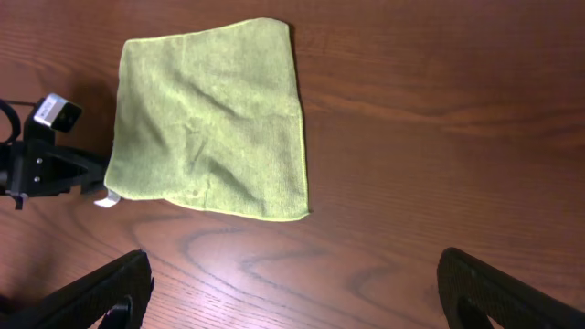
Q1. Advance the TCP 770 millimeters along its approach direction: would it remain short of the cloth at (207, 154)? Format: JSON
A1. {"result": false}

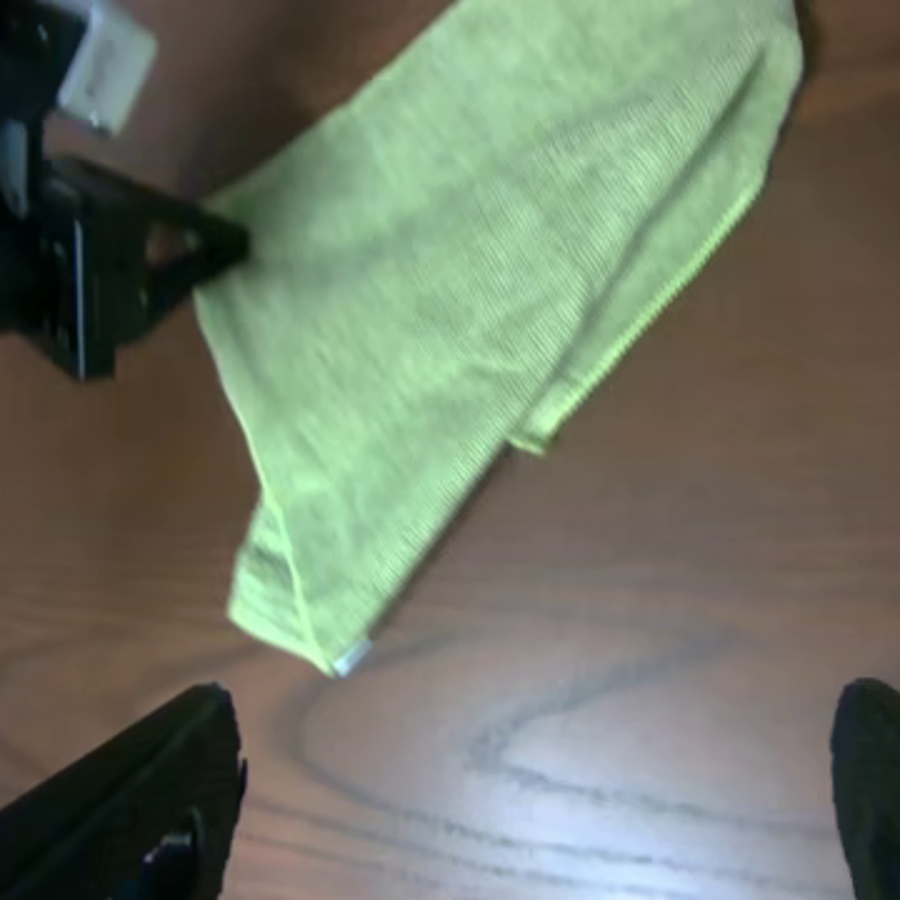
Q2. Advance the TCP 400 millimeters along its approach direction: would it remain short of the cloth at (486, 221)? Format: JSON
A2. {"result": false}

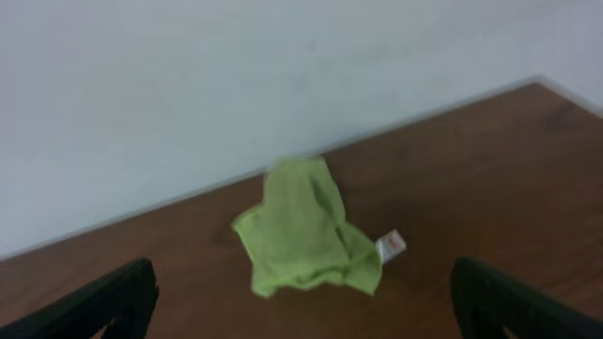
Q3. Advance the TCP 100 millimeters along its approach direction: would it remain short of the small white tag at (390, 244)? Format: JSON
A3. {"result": true}

